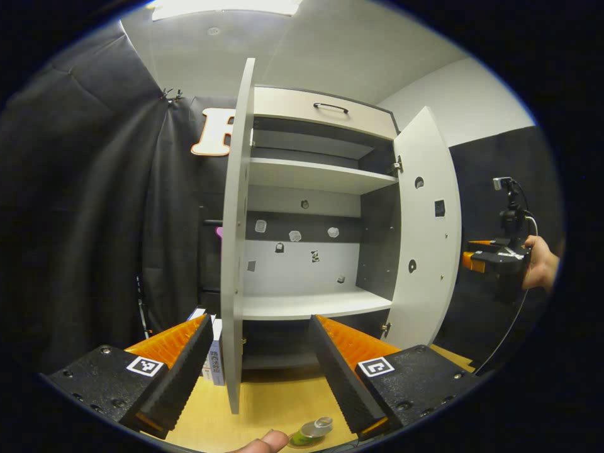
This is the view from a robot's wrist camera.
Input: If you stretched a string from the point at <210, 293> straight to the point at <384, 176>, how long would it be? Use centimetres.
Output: In the real scene, the point at <210, 293> and the point at <384, 176> are separated by 83.2 centimetres, point to point.
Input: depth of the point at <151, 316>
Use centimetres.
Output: From where the picture was taken, the point at <151, 316> is about 60.0 centimetres away.
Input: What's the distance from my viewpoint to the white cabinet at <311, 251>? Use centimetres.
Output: The white cabinet at <311, 251> lies at roughly 74.3 centimetres from the camera.
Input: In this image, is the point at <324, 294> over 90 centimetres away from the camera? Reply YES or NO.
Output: NO.
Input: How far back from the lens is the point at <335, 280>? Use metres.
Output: The range from the camera to the point at <335, 280> is 0.764 metres.
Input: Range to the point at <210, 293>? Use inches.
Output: Seen from the camera, the point at <210, 293> lies at a depth of 29.1 inches.
